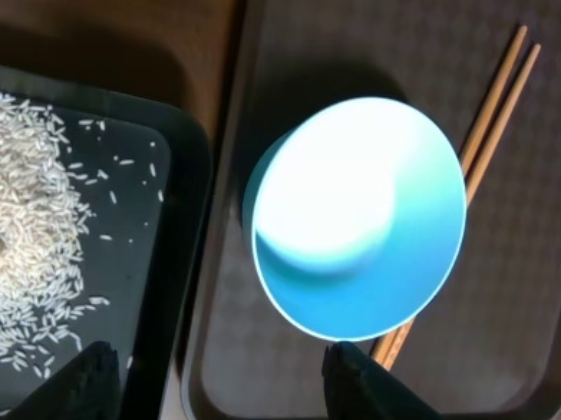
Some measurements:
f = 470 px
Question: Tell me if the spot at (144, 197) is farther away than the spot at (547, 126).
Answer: nope

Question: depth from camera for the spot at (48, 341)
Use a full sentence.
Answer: The spot at (48, 341) is at a depth of 22.0 centimetres.

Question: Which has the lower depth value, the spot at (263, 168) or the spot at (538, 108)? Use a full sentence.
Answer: Looking at the spot at (263, 168) and the spot at (538, 108), the camera sits closer to the spot at (263, 168).

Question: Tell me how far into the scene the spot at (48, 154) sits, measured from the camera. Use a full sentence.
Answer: From the lens, the spot at (48, 154) is about 20.4 centimetres away.

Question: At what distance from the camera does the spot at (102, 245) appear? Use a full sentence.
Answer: Along the camera's viewing axis, the spot at (102, 245) is 22.4 centimetres out.

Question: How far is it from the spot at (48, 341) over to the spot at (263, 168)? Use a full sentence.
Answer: The segment joining the spot at (48, 341) and the spot at (263, 168) has a length of 13.7 centimetres.

